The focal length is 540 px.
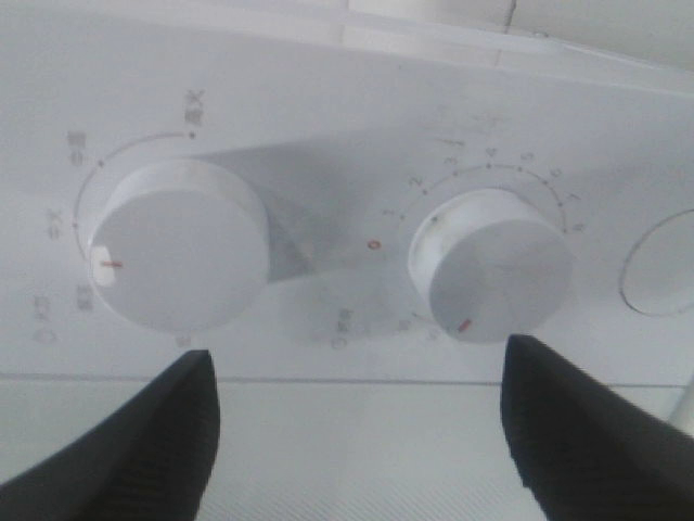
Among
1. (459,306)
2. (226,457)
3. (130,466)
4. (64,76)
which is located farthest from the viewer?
(226,457)

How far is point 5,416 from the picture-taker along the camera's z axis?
147 millimetres

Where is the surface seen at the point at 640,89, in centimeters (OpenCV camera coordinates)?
(7.0, -3.6, 13.2)

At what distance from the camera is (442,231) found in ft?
0.423

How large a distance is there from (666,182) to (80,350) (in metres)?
0.158

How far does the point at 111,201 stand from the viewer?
0.368 ft

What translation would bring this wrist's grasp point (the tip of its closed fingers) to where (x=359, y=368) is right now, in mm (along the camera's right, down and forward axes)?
(3, 6, 37)

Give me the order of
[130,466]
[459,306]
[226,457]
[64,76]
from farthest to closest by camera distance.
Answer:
[226,457] → [459,306] → [64,76] → [130,466]

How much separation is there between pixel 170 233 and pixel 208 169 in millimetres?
17

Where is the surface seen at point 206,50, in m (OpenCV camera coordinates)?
(-0.029, -0.039, 0.113)

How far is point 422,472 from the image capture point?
18.4 centimetres

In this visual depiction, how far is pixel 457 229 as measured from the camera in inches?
4.97

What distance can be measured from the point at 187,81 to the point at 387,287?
0.231 ft

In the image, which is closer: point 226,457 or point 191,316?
point 191,316

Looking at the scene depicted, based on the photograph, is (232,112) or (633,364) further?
(633,364)

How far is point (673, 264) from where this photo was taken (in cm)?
15.5

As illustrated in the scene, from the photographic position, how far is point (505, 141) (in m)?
0.131

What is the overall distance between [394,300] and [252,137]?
5.8cm

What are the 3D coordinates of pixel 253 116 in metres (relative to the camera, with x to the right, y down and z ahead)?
(-0.021, -0.027, 0.119)

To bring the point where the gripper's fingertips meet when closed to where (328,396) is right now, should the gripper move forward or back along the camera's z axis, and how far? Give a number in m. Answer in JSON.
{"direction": "forward", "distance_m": 0.041}

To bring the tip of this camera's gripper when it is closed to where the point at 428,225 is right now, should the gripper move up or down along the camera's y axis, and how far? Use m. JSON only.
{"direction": "up", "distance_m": 0.035}

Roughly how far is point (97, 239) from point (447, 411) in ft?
0.378

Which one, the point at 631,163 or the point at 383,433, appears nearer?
the point at 631,163

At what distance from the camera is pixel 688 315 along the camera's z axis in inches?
6.52

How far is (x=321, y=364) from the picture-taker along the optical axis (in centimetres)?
15.5

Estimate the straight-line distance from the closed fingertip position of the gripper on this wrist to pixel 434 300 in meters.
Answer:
0.028
